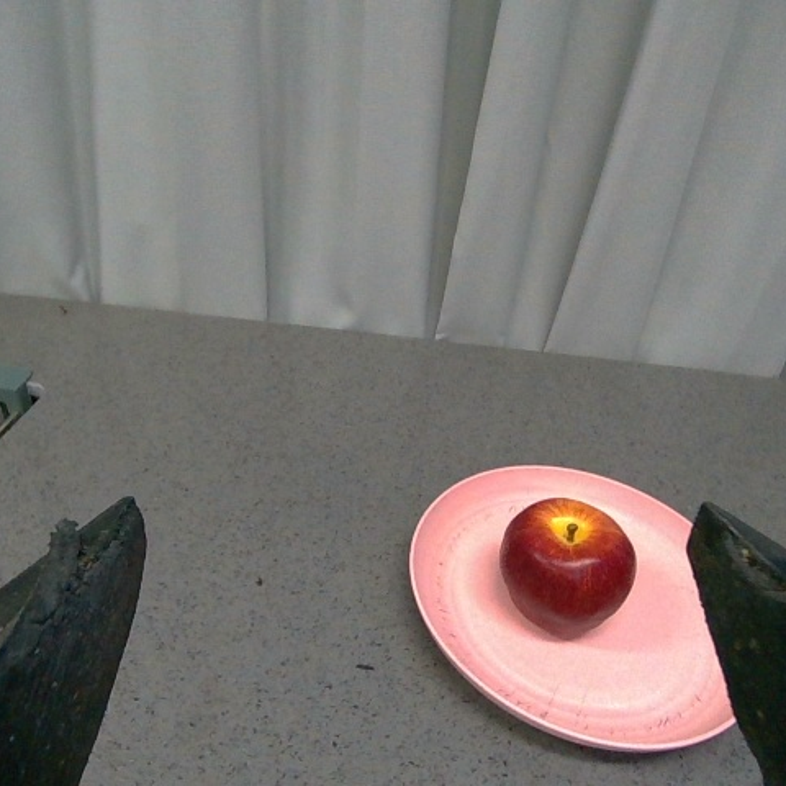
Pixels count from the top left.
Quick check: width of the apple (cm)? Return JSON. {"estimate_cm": 7.9}
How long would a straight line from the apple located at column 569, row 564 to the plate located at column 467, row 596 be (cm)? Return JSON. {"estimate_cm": 8.5}
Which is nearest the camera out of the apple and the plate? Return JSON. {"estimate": "apple"}
